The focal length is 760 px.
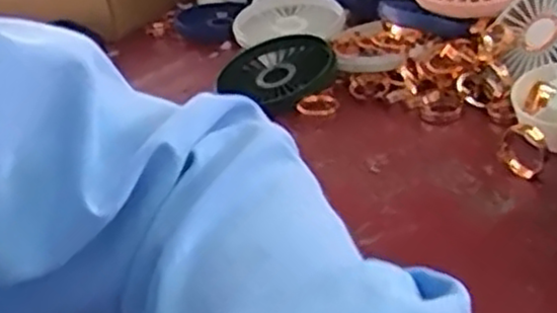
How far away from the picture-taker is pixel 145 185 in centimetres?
25.4

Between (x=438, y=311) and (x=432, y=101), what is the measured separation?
12.05 inches

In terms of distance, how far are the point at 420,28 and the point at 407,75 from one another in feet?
0.138

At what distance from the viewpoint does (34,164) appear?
0.804 feet

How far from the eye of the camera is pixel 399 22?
1.807 feet

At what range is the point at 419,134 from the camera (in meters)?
0.472

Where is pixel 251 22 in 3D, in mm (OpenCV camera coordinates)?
(-21, -108, 616)

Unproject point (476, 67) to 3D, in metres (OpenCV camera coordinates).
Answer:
(0.132, -0.059, 0.499)

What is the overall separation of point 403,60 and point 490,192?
0.527 ft

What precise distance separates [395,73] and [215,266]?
0.322 metres

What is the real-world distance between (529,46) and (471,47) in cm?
4.1

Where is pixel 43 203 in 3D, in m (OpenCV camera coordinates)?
(-0.074, 0.014, 0.246)

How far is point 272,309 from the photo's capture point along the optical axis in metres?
0.203

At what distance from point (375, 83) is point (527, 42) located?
10.9cm

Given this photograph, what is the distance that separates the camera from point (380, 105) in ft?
1.678

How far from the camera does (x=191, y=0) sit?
805 mm

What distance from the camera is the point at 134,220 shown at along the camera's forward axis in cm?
25.6

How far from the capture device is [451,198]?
39.1 centimetres
